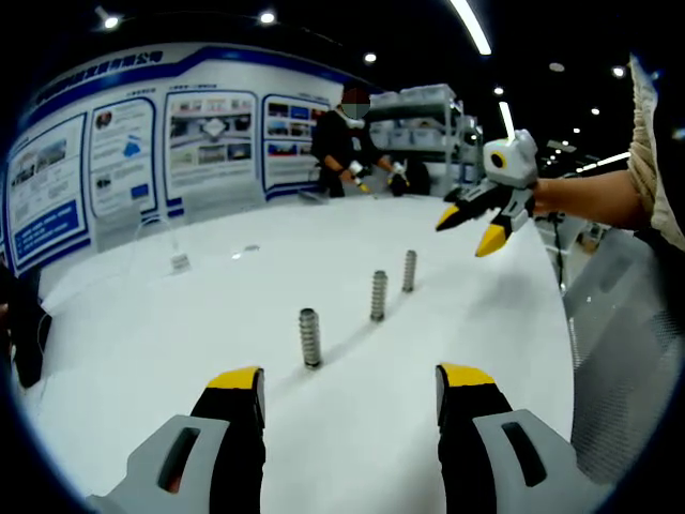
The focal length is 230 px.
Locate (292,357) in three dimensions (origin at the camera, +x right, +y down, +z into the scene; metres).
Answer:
(-0.048, 0.087, 0.193)

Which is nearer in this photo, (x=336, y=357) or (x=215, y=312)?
(x=336, y=357)

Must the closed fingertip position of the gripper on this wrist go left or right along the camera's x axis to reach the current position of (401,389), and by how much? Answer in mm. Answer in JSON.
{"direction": "right", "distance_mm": 42}

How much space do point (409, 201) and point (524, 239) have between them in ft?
2.444

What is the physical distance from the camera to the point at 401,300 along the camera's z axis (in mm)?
283

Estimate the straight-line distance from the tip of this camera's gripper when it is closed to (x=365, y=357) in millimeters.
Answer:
85

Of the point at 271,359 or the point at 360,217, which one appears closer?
the point at 271,359

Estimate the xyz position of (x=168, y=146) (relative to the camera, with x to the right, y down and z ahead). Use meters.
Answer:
(-1.483, -0.975, 1.288)

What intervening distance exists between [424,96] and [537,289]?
2.547m

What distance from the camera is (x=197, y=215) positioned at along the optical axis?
87.7 cm

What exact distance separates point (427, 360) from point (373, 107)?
3.000m

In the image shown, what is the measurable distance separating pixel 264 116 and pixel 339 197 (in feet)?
4.559

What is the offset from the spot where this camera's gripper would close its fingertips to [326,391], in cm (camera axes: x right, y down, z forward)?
(-1.8, 4.3, 4.2)

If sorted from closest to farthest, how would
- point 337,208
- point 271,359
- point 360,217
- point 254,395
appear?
point 254,395
point 271,359
point 360,217
point 337,208

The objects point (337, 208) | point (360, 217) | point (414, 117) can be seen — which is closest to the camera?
point (360, 217)

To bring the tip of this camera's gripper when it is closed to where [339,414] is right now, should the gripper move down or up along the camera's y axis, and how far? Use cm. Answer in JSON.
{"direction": "down", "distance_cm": 5.2}

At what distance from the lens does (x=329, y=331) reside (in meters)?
0.228

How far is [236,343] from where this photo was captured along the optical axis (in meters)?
0.204

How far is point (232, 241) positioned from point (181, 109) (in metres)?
1.828

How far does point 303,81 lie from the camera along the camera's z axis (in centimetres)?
198.4

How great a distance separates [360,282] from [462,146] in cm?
312.2

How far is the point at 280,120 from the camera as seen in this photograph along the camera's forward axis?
1984 mm

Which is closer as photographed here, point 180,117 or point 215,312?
point 215,312

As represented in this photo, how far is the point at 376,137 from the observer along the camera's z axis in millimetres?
2561

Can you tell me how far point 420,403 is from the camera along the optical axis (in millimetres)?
142

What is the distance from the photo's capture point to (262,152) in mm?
1977

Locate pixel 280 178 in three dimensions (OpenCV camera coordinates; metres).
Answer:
(-0.675, -0.884, 2.217)
